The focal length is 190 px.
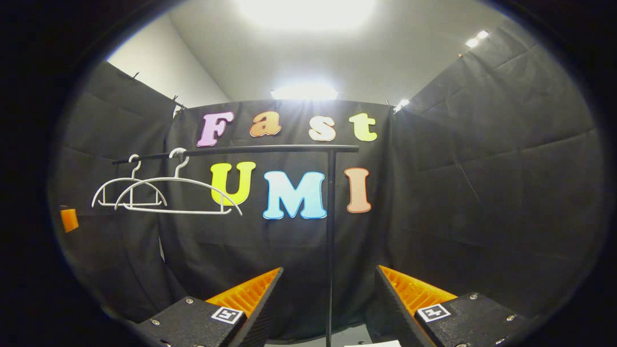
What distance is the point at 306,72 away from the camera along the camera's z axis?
249.6cm

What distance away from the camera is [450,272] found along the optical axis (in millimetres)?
433

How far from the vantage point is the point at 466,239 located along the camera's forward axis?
42.6cm

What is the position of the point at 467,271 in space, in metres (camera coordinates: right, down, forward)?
(0.544, 0.378, 0.357)

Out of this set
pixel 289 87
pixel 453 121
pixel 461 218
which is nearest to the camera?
pixel 461 218

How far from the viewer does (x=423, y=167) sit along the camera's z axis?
2.666ft

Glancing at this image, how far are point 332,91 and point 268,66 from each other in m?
1.220

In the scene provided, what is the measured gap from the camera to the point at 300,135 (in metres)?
1.223

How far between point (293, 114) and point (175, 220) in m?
1.178

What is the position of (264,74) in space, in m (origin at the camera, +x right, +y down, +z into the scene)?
(-0.750, -1.814, 2.492)

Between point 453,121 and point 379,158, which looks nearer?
point 453,121

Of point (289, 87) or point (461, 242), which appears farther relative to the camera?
point (289, 87)

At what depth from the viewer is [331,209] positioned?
15.65 inches

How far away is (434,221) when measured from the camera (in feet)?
2.087

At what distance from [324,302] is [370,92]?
133.82 inches

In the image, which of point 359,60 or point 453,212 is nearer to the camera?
point 453,212

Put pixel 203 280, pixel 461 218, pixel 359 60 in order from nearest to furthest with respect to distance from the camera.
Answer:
pixel 461 218
pixel 203 280
pixel 359 60

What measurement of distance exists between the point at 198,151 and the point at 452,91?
107.7cm

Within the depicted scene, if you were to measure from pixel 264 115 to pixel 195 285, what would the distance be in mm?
1446

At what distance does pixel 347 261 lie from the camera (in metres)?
0.953

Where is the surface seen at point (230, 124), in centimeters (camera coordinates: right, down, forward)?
(-60.1, -42.8, 127.3)

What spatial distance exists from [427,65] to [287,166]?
274.4 centimetres

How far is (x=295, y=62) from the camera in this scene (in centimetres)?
225.2
